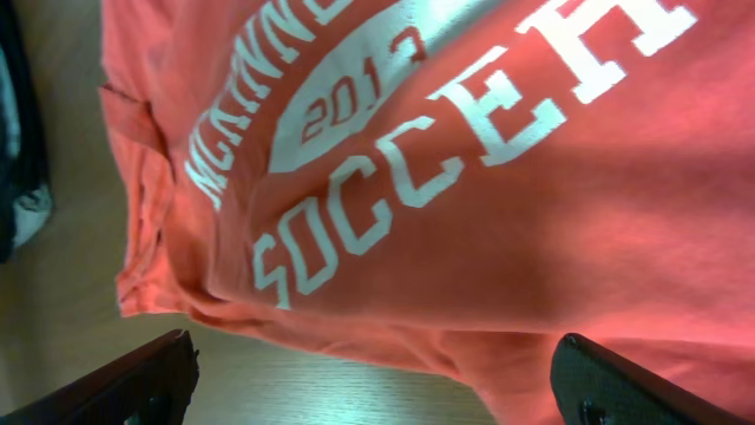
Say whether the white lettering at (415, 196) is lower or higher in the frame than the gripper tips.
higher

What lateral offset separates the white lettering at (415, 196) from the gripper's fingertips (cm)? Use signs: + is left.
-1.7

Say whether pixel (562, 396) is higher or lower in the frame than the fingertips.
lower

